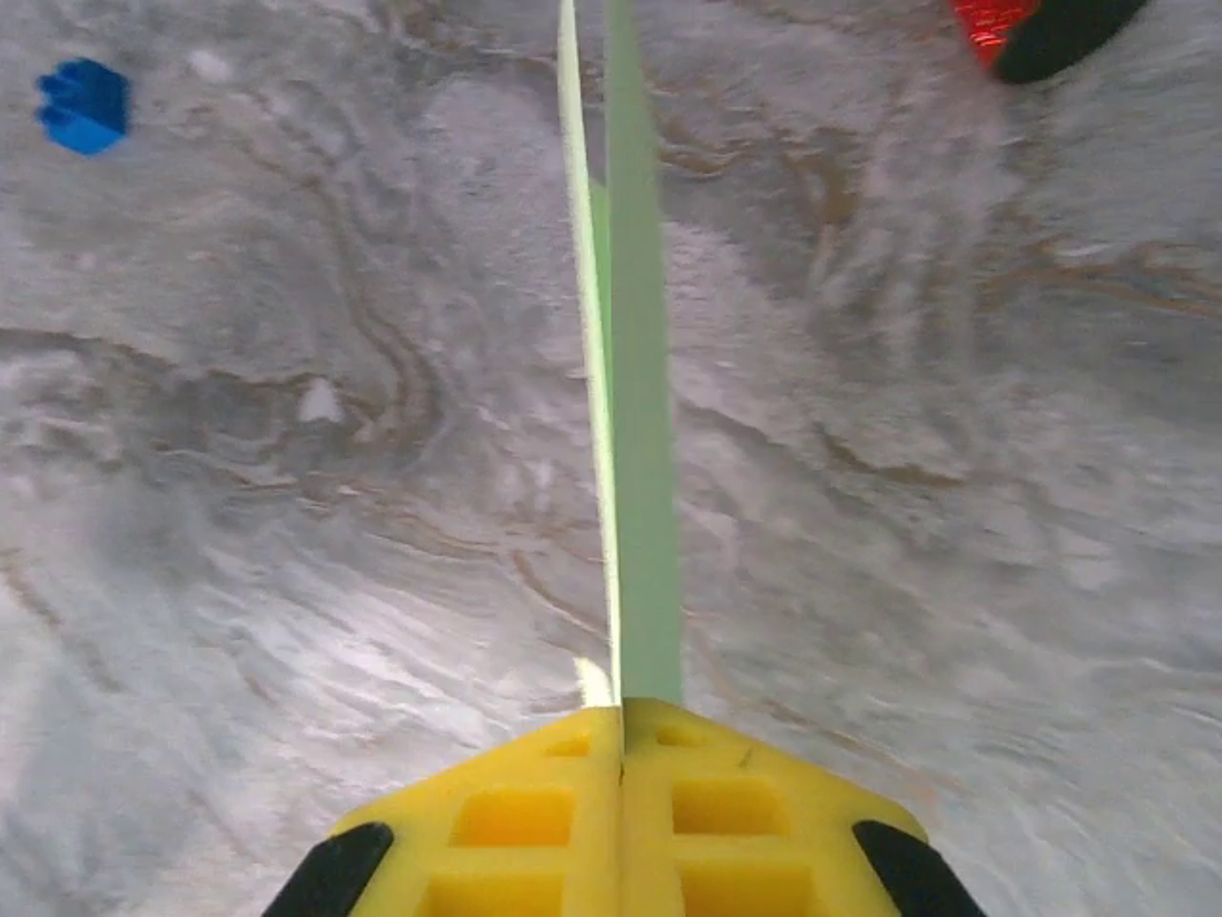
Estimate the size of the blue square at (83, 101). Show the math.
Actual size ~ 4.2 cm
Edge pixels: (83, 60), (83, 153)
Size in the image = 153 - 60 = 93 px
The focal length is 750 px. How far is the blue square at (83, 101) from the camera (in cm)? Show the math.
Distance = focal length * actual size / size in the image = 750 * 4.2 / 93 = 33.9 cm
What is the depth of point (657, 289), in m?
0.232
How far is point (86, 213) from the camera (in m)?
0.367
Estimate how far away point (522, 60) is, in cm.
26.2
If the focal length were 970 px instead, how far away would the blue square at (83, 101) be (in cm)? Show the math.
Distance = focal length * actual size / size in the image = 970 * 4.2 / 93 = 43.8 cm
